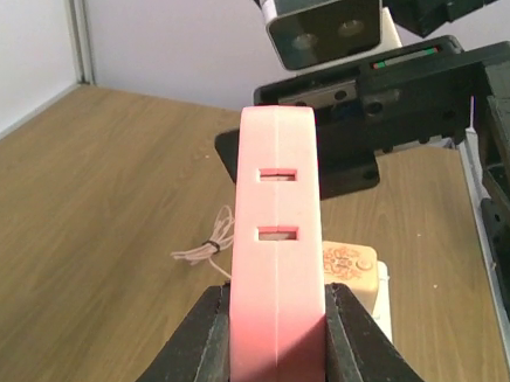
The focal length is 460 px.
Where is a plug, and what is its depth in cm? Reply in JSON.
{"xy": [277, 215], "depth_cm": 8.7}
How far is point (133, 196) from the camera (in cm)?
60.9
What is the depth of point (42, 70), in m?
0.81
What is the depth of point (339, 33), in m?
0.17
